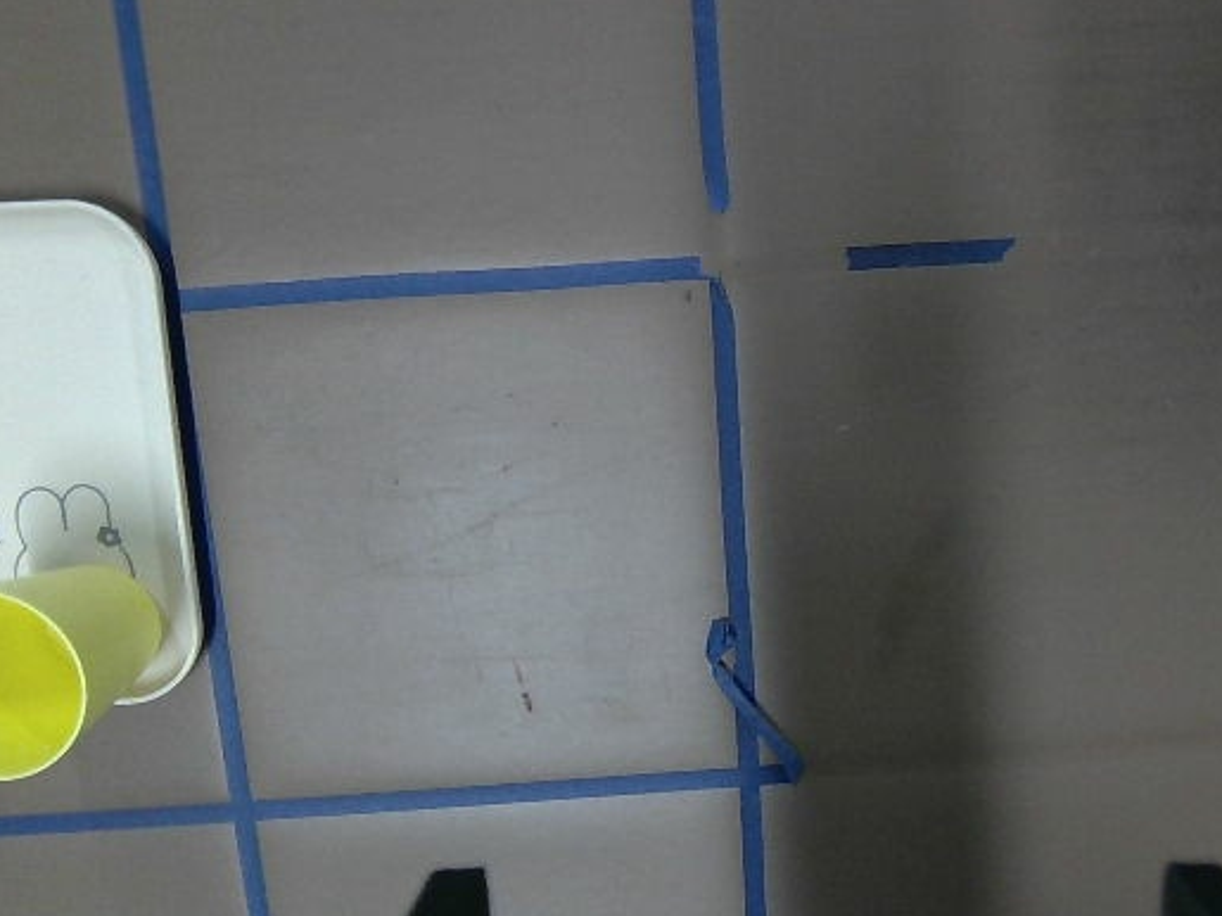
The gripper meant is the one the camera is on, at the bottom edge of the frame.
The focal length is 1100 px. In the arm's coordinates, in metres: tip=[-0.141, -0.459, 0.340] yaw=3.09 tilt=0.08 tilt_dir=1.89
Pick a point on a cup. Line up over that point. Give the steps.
Cup: at (72, 632)
Spot straight below the gripper: (752, 477)
Error right in the picture ≈ -0.266 m
Error up in the picture ≈ -0.044 m
Picture right, in the arm's axes = (cos(yaw), sin(yaw)) = (cos(3.09), sin(3.09)) = (-0.999, 0.052)
Picture up, in the arm's axes = (-sin(yaw), cos(yaw)) = (-0.052, -0.999)
Move = error right × picture right + error up × picture up = -0.266 × (-0.999, 0.052) + (-0.044) × (-0.052, -0.999) = (0.268, 0.030) m
Goal = tip + move = (-0.141, -0.459) + (0.268, 0.030) = (0.127, -0.429) m
Distance to move = √(0.268² + 0.030²) = 0.270 m
Lined up before moving (within 0.02 m)? 0.270 ≥ 0.02, so no
